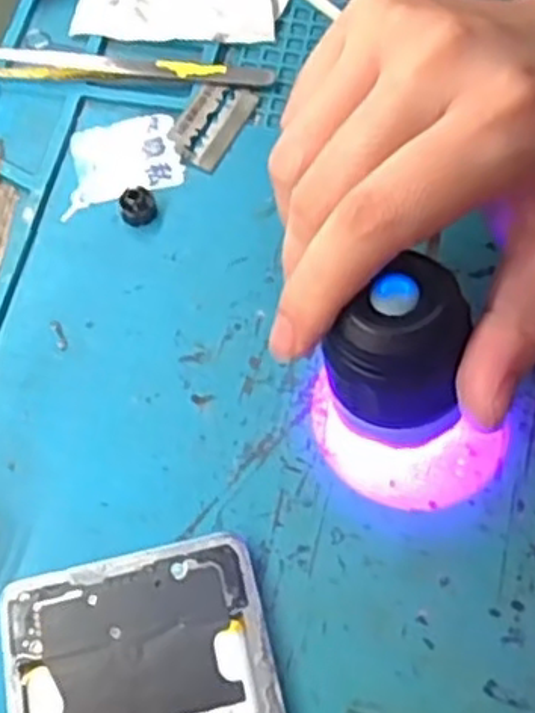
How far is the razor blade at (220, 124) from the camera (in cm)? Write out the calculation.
Edge pixels: (246, 89), (193, 167)
Physical span: about 3.6 cm
Apparent span = sqrt((246 - 193)^2 + (167 - 89)^2) = 94 px
Focal length: about 880 px
Distance from the camera = focal length * physical span / apparent span = 880 * 3.6 / 94 = 33.7 cm
